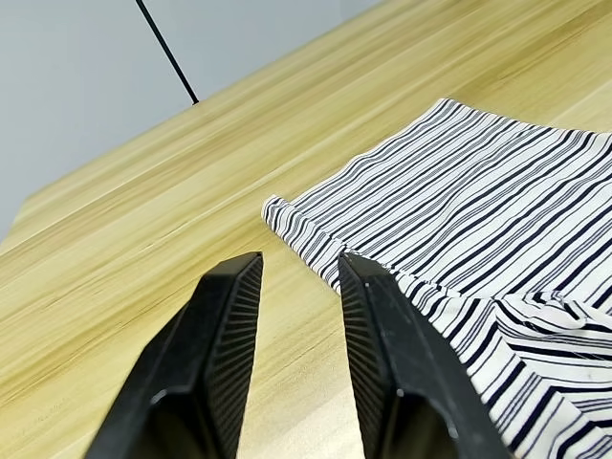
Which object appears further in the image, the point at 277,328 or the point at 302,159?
the point at 302,159

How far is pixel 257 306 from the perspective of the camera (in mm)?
89

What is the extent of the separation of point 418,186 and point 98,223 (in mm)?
489

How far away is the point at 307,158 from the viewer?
0.407 metres

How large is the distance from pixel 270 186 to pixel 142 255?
0.187 meters

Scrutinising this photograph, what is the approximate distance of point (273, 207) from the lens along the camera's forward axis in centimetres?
32.2

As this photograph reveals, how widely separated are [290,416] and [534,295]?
7.00 inches

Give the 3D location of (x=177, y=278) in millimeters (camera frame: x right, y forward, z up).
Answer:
(-148, 325, -38)

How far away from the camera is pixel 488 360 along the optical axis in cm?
17.3

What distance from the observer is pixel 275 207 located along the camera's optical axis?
32.2 centimetres

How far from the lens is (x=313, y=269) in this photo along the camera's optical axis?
268 millimetres

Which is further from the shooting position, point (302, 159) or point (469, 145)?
point (302, 159)

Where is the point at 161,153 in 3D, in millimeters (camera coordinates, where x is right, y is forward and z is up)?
(-306, 598, 189)

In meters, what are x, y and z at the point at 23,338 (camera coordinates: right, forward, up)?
(-0.336, 0.336, -0.110)

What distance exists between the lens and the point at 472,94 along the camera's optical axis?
374 mm

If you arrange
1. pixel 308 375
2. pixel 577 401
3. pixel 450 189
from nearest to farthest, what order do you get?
pixel 577 401
pixel 308 375
pixel 450 189

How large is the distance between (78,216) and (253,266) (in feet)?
1.907

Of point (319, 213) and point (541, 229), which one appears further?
point (319, 213)

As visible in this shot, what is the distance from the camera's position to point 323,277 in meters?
0.257

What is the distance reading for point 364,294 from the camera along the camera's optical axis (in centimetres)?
6.7

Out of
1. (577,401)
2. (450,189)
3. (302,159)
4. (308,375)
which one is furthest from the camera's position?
(302,159)

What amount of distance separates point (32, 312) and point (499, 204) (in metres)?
0.542

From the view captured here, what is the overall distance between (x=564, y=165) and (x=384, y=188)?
15.4cm
